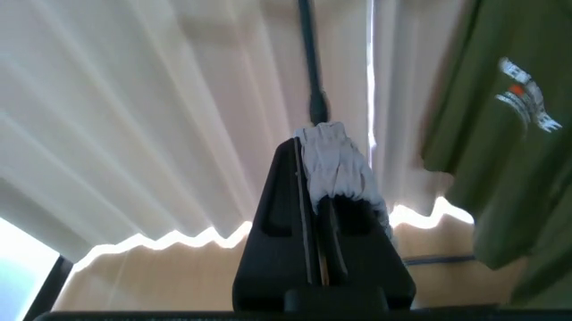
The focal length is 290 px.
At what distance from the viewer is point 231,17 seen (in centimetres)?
54.5

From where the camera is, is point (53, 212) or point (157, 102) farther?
point (53, 212)

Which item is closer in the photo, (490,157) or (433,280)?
(490,157)

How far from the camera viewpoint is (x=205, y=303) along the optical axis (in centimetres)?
113.4

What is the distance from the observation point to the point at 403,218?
1.08 metres

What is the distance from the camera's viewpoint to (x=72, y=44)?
1.965 ft

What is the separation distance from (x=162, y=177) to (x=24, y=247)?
844 mm

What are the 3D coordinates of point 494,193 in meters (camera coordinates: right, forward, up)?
(0.409, 0.554, -0.064)

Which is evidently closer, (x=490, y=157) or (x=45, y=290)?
(x=490, y=157)

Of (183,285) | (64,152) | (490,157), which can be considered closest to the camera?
(490,157)

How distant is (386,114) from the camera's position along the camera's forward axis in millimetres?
711

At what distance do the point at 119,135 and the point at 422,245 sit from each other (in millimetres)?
1063

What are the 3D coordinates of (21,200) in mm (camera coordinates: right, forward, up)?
(-1003, 1078, -148)

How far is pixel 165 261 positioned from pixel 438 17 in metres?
1.34

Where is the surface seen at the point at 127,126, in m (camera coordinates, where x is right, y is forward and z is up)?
(-0.422, 0.767, 0.095)

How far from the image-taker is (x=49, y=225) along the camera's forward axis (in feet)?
3.98

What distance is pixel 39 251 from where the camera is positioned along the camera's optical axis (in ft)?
4.19

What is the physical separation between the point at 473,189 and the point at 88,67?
88.9 cm

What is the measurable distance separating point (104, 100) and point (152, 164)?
0.24 metres

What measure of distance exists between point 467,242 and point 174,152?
1.04 meters

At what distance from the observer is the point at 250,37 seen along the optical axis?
572 millimetres

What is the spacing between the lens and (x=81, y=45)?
23.64 inches

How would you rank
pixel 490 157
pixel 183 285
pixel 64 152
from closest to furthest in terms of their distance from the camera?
pixel 490 157 < pixel 64 152 < pixel 183 285
